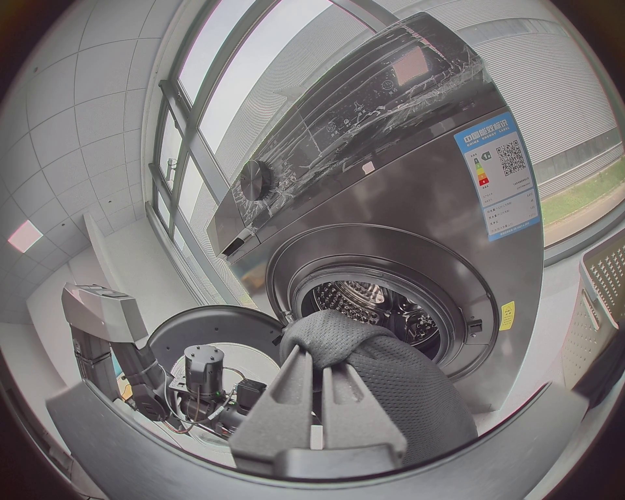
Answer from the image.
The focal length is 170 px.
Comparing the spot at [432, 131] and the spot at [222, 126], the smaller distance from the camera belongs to the spot at [432, 131].
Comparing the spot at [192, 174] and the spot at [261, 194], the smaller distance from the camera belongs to the spot at [261, 194].
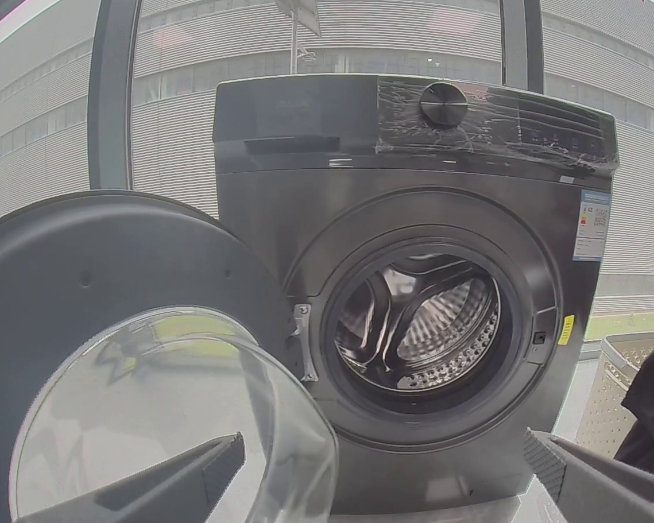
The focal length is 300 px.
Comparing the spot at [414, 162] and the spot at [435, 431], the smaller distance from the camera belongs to the spot at [414, 162].
